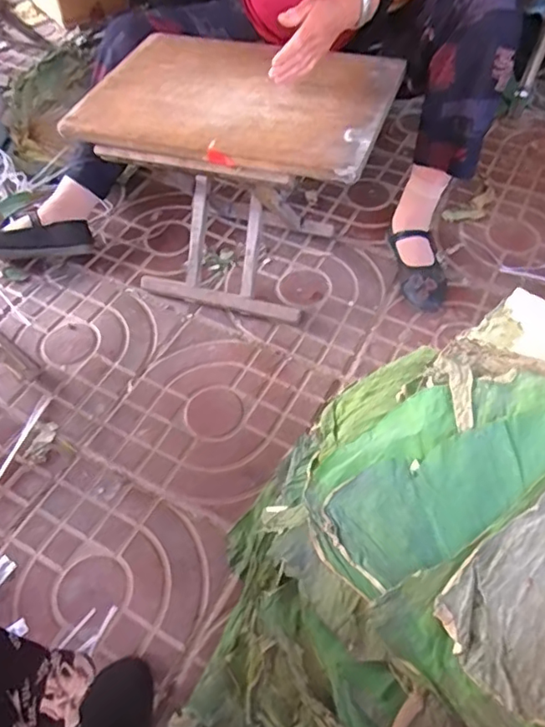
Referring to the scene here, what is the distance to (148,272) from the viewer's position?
107.9 cm

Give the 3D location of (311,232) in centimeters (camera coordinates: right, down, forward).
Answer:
(7.9, -26.7, 113.5)

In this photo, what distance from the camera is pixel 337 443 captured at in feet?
1.889

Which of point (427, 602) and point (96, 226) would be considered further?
point (96, 226)

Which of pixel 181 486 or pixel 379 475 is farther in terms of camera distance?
pixel 181 486

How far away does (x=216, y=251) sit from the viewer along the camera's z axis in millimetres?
1108

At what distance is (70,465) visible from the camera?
0.848 m

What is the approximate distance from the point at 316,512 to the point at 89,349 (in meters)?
0.605

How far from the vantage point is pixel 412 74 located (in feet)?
3.143

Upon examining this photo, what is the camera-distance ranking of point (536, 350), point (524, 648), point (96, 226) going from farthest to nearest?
point (96, 226), point (536, 350), point (524, 648)

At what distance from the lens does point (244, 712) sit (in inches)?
24.69

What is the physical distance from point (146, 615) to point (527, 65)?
1.425 metres

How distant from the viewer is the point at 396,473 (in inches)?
20.39

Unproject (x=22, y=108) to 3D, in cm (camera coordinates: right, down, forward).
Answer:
(-61.2, -62.6, 136.2)

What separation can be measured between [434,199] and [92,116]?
1.960 ft

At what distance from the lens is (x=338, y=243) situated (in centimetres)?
112.4

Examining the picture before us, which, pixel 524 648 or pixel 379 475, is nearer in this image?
pixel 524 648

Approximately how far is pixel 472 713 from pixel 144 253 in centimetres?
94.8

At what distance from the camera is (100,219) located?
117.6 centimetres

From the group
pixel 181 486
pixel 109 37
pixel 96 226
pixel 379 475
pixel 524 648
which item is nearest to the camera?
pixel 524 648

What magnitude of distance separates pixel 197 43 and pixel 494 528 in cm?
93.9

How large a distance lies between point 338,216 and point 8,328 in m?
0.690

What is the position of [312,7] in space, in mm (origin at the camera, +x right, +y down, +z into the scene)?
(57, -511, 797)
